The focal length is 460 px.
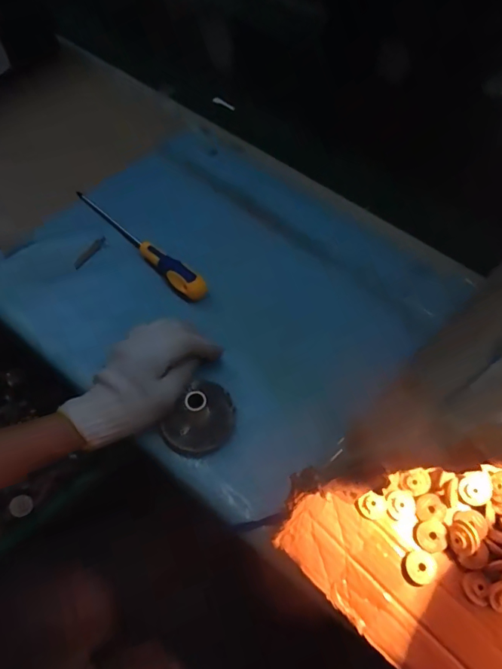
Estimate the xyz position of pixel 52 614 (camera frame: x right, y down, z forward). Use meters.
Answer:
(-0.215, 0.303, 0.494)

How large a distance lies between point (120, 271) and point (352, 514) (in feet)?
1.276

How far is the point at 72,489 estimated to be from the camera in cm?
62.5

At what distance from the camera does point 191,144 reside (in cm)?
68.2

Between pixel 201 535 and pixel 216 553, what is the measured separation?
0.100 feet

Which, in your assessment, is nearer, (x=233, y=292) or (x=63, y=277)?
(x=63, y=277)

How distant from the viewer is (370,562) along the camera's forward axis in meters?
0.414

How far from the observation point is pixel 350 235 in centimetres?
66.8

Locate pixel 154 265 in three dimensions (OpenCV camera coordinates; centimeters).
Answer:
(-12.0, -8.6, 57.0)

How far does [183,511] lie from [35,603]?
0.192 meters

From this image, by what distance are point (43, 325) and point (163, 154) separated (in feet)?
1.032

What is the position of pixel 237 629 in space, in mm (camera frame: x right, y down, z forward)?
(-16, 358, 554)

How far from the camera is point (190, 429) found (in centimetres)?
47.0

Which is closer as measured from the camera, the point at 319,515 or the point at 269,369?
the point at 319,515

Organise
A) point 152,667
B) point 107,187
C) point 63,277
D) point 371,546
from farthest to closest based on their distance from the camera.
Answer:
1. point 107,187
2. point 63,277
3. point 152,667
4. point 371,546

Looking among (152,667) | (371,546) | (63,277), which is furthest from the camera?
(63,277)

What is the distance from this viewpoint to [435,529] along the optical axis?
1.384 feet

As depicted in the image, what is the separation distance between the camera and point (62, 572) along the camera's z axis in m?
0.540

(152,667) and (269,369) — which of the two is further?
(269,369)

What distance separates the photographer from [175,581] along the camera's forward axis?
0.549 m

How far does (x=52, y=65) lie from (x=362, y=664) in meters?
1.008

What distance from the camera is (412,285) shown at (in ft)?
2.220

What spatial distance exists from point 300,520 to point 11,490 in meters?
0.403
